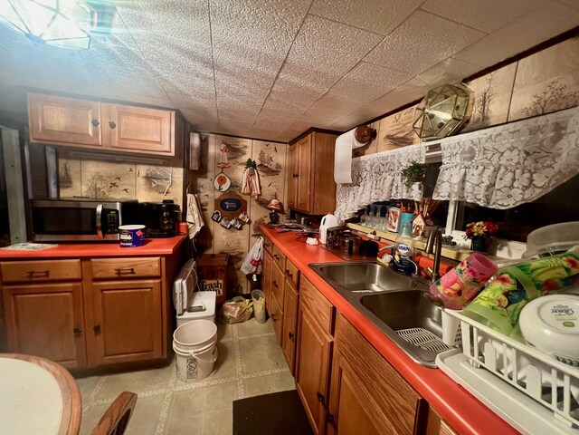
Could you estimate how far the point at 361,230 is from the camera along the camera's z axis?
2.00 m

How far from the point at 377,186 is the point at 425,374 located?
137cm

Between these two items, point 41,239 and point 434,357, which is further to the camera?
point 41,239

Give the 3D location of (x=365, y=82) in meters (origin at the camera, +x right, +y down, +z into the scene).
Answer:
(0.46, -0.82, 1.34)

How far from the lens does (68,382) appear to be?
2.31 feet

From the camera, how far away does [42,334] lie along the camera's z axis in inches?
59.2

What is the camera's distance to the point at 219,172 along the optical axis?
2.70 meters

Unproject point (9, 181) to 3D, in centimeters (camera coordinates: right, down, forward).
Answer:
(-253, -32, 198)

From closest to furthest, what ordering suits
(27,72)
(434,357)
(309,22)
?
(434,357) → (309,22) → (27,72)

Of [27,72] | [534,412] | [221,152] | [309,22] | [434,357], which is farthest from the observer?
[221,152]

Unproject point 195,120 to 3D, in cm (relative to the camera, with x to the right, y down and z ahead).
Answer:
(-96, -99, 226)

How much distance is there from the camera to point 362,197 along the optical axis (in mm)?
1877

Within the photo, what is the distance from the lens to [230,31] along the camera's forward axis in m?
0.97

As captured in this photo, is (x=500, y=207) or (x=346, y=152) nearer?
(x=500, y=207)

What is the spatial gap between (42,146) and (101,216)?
941 mm

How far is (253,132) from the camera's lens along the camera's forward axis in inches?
101

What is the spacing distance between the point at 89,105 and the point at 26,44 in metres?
0.60

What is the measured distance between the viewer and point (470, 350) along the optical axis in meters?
0.58

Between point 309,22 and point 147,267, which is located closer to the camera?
point 309,22

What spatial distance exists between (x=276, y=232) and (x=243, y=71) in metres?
1.53

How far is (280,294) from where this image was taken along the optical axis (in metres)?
1.86

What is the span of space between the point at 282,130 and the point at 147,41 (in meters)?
1.47

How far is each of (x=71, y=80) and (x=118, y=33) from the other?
2.79ft
